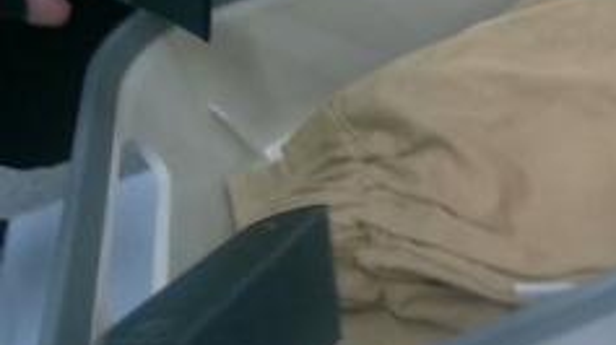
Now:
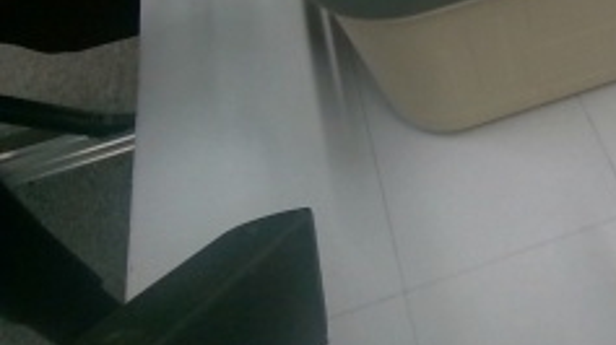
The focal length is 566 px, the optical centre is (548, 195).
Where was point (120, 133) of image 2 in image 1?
hidden
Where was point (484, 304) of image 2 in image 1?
out of view
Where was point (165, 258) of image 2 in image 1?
out of view
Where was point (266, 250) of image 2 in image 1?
on the gripper
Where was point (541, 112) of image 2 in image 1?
out of view
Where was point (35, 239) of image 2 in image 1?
out of view
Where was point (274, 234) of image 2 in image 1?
on the gripper
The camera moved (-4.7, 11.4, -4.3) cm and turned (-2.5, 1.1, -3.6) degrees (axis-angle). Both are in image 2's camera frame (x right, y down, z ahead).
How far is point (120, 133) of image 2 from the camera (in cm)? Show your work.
Same point in image 1: hidden, so can't triangulate
Depth by eye: about 115.8 cm
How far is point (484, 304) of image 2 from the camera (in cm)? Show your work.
Same point in image 1: out of view, so can't triangulate
Depth by eye: about 20.3 cm
